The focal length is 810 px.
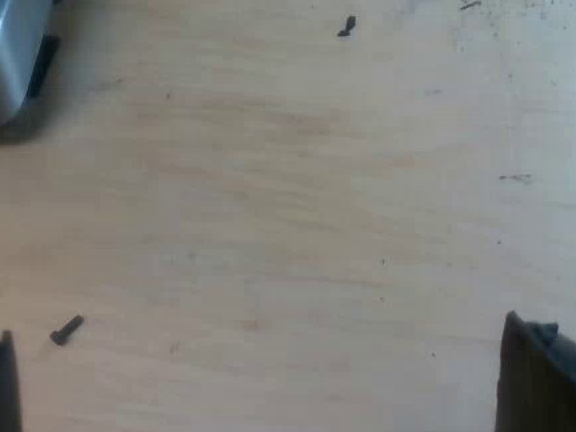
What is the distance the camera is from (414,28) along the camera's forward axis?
37.6cm

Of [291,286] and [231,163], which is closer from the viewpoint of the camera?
[291,286]

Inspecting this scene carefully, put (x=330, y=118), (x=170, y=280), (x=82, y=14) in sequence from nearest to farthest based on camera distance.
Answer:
1. (x=170, y=280)
2. (x=330, y=118)
3. (x=82, y=14)

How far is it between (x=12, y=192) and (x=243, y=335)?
0.12m

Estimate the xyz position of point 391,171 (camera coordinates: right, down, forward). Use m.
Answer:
(0.042, -0.018, 0.336)

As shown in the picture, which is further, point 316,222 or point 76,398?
point 316,222

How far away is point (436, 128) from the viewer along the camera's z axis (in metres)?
0.35

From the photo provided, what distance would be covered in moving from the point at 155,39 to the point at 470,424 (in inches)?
8.76

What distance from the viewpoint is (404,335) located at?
0.30m

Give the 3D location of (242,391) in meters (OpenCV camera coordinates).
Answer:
(-0.016, 0.063, 0.291)

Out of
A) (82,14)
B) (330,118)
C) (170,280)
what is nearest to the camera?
(170,280)

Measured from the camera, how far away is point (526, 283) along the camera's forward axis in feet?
1.00

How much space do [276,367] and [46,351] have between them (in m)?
0.09

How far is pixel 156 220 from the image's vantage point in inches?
13.00

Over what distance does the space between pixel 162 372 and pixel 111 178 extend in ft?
0.30

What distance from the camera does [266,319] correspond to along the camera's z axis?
30.4 centimetres

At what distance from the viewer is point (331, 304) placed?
306 millimetres

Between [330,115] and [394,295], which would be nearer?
[394,295]

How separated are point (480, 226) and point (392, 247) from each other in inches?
1.39

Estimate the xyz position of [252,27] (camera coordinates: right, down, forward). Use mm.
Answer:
(-17, -88, 383)

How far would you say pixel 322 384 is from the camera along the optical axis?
290 mm

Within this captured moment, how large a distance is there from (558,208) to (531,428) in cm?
23.4

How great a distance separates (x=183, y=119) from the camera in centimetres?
35.7
